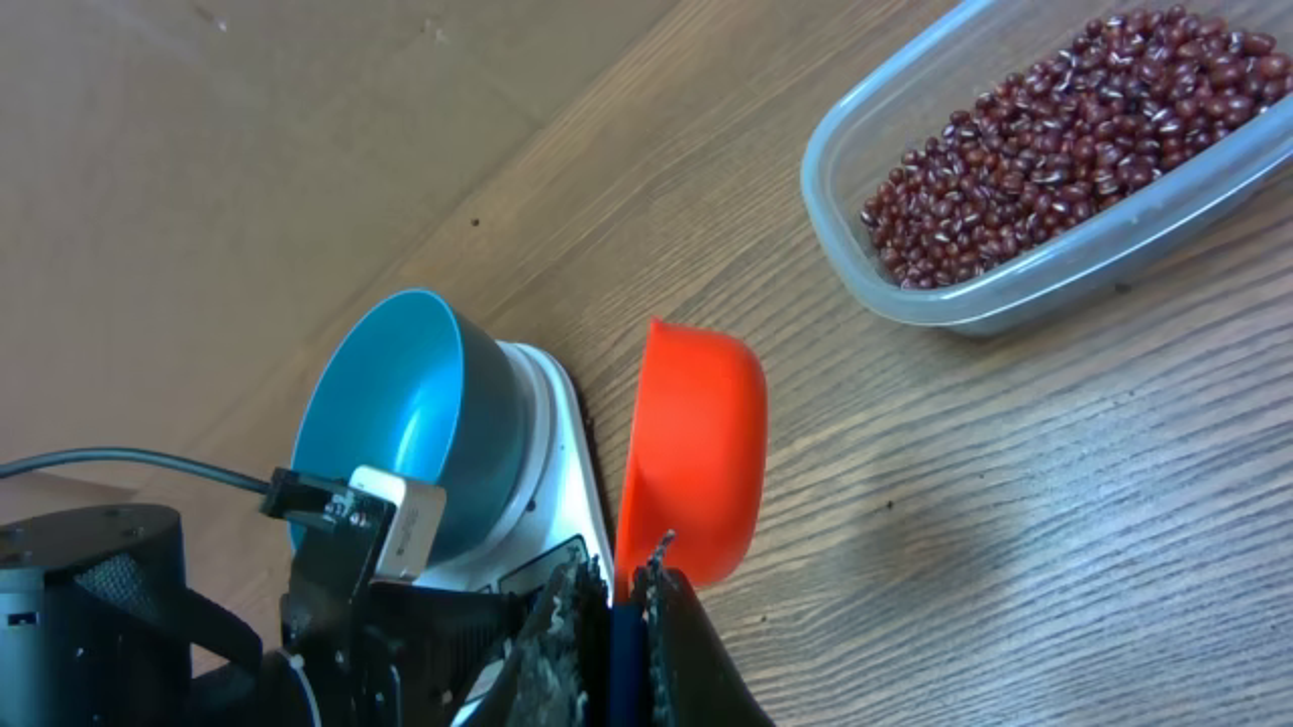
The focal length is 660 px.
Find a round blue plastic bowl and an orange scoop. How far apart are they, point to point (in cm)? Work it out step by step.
Round blue plastic bowl: pixel (415, 412), depth ≈ 44.1 cm
Orange scoop: pixel (698, 445), depth ≈ 13.1 cm
Difference in the image plane ≈ 16.4 cm
Depth difference = 44.1 - 13.1 = 31.0 cm
Total distance = √(difference in the image plane² + depth difference²) = √(16.4² + 31.0²) = 35.1 cm
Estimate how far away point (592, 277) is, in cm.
45.5
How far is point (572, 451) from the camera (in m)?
0.376
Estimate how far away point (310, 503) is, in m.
0.275
